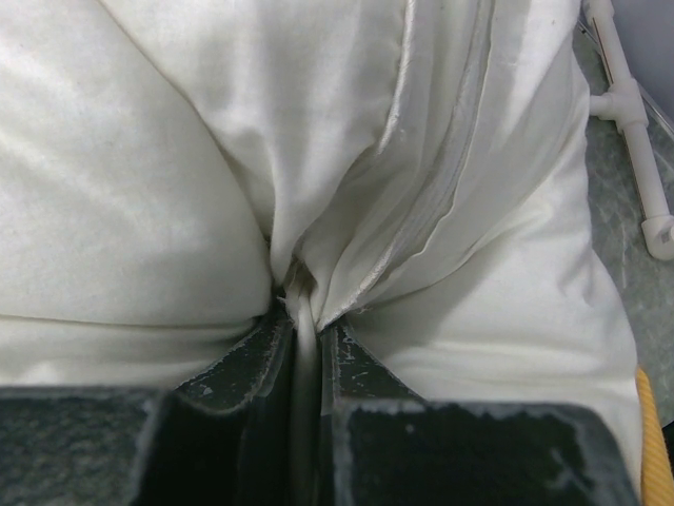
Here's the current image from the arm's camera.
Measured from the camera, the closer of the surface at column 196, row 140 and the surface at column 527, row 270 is the surface at column 196, row 140.
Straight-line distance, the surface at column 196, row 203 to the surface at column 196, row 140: 1.4 centimeters.
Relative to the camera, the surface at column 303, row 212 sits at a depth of 10.6 centimeters.
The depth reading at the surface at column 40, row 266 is 9.1 centimeters.
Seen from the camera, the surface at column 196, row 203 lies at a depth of 10.0 centimeters.
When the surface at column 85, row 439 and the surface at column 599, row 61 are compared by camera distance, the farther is the surface at column 599, row 61.
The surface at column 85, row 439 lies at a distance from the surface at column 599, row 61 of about 76.1 centimeters.
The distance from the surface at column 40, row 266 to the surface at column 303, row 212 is 5.6 centimeters.
